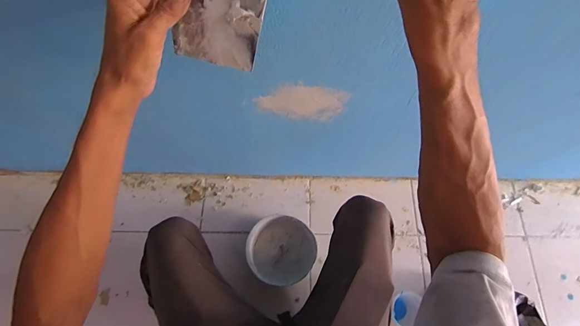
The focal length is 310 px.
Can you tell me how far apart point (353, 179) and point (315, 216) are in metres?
0.17

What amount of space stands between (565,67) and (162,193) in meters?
1.10

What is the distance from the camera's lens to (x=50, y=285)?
300 mm

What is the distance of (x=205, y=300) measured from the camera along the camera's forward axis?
627 mm

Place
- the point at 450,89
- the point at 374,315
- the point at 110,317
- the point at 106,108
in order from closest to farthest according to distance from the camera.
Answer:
the point at 450,89 → the point at 106,108 → the point at 374,315 → the point at 110,317

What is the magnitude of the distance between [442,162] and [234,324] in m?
0.51

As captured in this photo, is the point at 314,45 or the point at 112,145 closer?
the point at 112,145

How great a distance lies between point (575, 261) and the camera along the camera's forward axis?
895 mm

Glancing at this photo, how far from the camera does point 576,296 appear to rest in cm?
87.8

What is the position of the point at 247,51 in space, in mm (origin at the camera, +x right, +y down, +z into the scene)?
(-47, -123, 347)

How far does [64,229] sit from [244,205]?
0.66m

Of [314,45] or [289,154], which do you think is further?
[289,154]

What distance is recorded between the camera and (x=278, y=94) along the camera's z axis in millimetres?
525

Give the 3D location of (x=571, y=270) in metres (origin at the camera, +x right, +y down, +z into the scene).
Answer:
(0.798, 0.305, 0.888)

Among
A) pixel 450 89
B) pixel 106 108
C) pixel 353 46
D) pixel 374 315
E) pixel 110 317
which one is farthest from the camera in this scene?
pixel 110 317

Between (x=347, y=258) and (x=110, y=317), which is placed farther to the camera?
(x=110, y=317)

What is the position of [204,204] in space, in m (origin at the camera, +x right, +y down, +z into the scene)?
(-0.262, 0.126, 0.955)

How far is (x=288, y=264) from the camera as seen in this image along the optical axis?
34.58 inches

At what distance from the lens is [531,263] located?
905 millimetres

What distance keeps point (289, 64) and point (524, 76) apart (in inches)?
26.69

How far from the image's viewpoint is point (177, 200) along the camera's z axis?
961 millimetres

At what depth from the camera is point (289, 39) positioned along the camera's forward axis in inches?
15.98

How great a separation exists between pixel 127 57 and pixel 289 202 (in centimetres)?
72.3
